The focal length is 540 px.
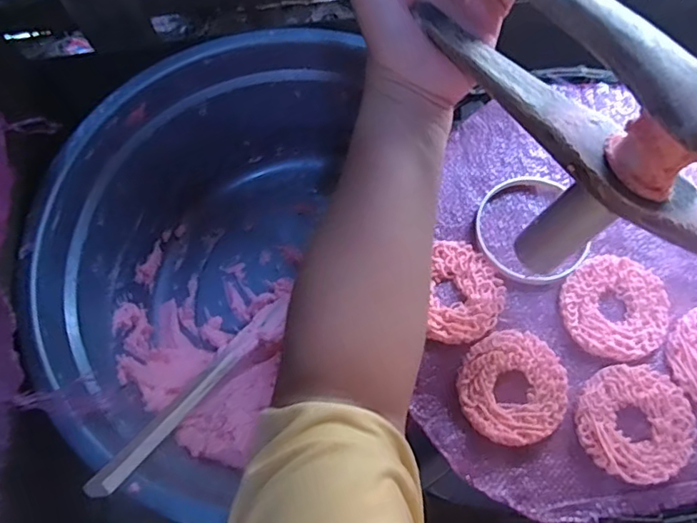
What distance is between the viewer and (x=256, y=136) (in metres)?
0.605

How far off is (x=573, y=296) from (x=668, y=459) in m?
0.126

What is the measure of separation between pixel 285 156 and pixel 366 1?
1.149 feet

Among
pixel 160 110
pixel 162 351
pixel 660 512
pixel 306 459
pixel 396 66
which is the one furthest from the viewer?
pixel 162 351

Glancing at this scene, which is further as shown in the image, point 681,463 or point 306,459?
point 681,463

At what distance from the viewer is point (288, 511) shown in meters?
0.218

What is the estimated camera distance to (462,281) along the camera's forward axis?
408mm

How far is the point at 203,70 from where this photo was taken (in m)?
0.502

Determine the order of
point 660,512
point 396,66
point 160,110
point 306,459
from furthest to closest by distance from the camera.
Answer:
point 160,110 > point 660,512 > point 396,66 > point 306,459

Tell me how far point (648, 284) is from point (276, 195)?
40.0 cm

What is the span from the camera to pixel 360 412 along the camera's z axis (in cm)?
26.0

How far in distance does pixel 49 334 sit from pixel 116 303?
0.336 ft

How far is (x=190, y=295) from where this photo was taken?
0.611m

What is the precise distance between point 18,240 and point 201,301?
0.652 feet

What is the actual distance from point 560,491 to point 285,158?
1.469ft

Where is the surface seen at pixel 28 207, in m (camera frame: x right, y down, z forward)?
(-0.256, -0.043, 0.452)

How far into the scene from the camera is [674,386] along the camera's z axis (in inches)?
14.72

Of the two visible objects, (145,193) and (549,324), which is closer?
(549,324)

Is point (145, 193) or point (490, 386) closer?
point (490, 386)

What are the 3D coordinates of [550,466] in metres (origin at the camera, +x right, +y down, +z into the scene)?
(0.139, 0.142, 0.364)

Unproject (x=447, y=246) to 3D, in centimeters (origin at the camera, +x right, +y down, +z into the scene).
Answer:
(7.7, -1.2, 41.6)

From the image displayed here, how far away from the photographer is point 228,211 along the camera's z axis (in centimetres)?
63.4

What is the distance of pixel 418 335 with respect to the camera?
0.304 m
